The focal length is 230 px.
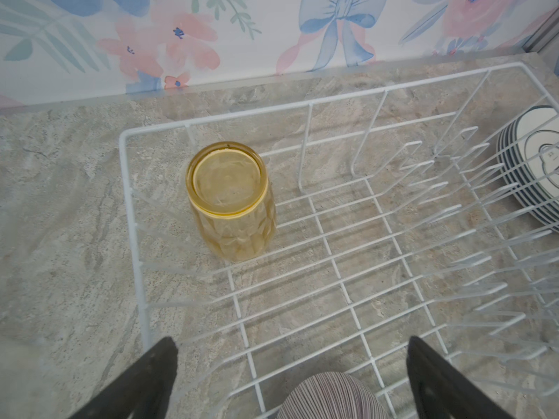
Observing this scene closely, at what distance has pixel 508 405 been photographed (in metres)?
0.237

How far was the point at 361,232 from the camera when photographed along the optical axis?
11.71 inches

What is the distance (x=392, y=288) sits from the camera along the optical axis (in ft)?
0.872

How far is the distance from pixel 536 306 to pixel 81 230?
1.828 feet

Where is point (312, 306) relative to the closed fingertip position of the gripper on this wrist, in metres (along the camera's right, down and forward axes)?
(0.033, 0.049, 0.167)

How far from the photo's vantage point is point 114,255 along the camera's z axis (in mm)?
266

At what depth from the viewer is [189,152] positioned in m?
0.322

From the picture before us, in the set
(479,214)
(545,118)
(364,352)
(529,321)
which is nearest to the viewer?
(364,352)

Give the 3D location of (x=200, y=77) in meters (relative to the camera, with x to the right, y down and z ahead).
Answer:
(-0.123, -0.194, 0.382)

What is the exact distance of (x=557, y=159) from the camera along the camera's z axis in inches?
13.17

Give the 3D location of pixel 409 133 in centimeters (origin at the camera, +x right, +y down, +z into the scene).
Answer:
(20.9, -11.4, 36.8)

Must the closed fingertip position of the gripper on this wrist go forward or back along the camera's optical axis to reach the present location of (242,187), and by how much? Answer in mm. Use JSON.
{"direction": "forward", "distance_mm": 92}

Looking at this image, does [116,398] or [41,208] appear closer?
[116,398]

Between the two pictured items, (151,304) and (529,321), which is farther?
(529,321)

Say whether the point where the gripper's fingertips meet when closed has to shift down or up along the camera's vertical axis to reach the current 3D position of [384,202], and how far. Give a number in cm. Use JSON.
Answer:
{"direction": "up", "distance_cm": 6.2}

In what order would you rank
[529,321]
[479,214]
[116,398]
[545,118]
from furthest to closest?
[545,118]
[479,214]
[529,321]
[116,398]

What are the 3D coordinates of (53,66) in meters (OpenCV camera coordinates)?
(-0.284, -0.169, 0.317)

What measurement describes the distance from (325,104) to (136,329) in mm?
370

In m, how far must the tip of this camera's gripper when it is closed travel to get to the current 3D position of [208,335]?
0.178

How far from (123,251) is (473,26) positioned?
2.258 feet

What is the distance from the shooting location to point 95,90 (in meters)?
0.355

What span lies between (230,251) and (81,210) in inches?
7.65

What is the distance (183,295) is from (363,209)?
238mm

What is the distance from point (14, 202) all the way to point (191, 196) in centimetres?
25.3

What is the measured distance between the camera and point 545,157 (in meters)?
0.334

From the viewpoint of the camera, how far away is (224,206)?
17.8 cm

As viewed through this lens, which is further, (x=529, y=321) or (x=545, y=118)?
(x=545, y=118)
